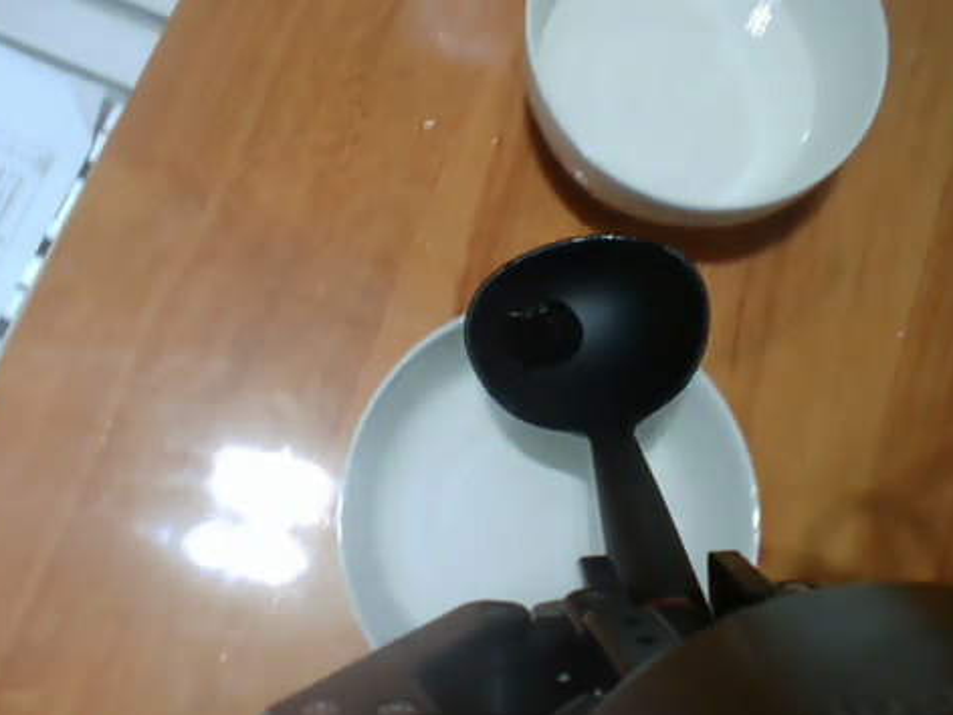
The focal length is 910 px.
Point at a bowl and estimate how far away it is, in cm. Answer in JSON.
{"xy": [703, 99], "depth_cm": 50.7}
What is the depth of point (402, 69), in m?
0.507
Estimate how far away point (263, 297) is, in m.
0.472
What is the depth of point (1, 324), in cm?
45.4
